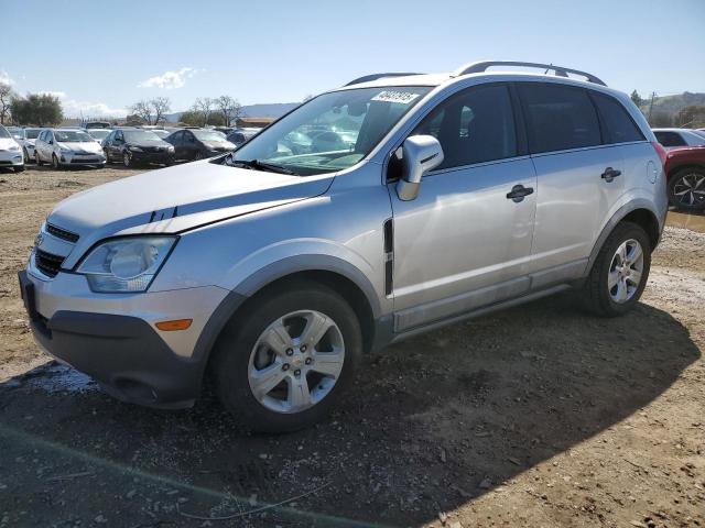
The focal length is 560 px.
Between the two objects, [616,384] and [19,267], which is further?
[19,267]

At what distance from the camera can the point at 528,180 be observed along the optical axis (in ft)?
11.7

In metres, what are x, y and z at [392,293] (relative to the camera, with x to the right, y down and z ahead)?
(0.22, 0.16, 3.03)

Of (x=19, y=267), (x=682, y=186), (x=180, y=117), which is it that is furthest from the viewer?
(x=180, y=117)

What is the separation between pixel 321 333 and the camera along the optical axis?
280 centimetres

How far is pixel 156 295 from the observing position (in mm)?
2367

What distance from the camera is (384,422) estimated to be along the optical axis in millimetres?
2961

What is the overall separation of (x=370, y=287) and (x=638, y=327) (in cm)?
265

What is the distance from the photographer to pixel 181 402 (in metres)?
2.53

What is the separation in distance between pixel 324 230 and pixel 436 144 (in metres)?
0.74

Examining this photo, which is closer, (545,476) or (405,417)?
(545,476)

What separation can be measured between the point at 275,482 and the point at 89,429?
1.07 metres

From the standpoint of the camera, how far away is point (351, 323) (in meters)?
2.89

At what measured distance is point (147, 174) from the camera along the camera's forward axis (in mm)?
3623

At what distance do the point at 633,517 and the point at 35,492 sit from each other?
8.19 feet

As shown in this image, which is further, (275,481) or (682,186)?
(682,186)

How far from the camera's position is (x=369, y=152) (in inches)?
120

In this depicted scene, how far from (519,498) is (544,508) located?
107 millimetres

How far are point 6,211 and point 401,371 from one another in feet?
27.6

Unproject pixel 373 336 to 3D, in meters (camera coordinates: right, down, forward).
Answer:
(0.12, 0.39, 3.04)

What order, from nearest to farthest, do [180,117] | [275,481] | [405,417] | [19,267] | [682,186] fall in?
[275,481] → [405,417] → [19,267] → [682,186] → [180,117]

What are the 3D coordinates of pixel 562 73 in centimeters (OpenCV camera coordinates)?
(161, -146, 431)

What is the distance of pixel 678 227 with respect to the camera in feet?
29.0
